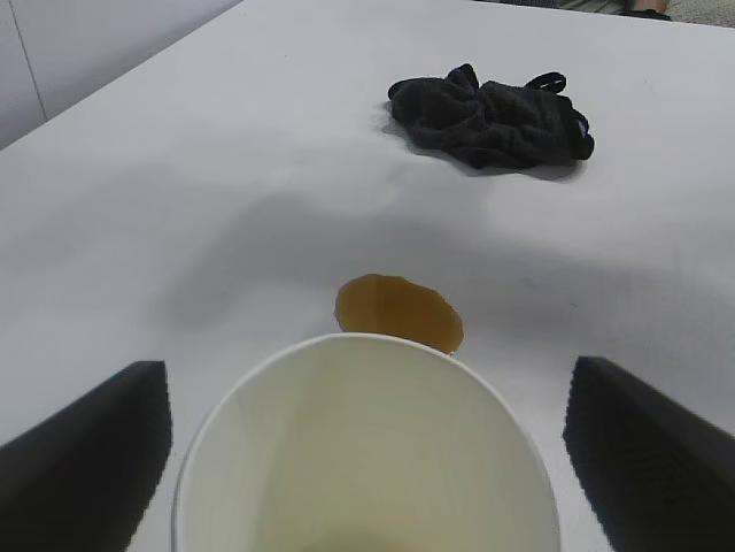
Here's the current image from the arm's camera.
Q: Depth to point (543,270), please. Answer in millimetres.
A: 291
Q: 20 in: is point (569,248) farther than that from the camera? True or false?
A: false
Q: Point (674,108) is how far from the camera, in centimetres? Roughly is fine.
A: 43
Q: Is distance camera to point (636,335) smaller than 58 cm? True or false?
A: true
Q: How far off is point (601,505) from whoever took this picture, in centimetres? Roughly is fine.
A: 11
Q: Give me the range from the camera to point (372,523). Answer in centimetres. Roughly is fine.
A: 18
